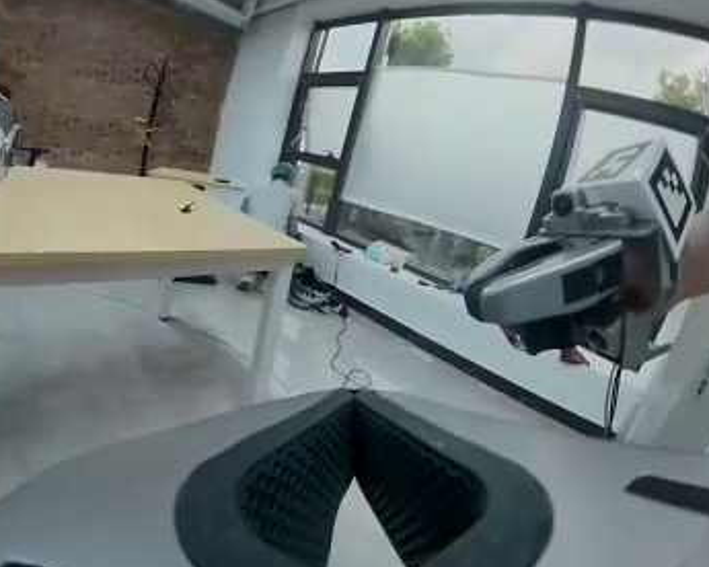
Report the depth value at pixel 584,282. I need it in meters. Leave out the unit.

0.169

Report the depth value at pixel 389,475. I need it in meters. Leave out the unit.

0.095

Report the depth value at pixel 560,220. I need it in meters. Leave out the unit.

0.216

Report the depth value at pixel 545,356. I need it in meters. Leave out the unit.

1.280

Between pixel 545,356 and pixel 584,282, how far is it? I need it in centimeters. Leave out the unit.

136.4

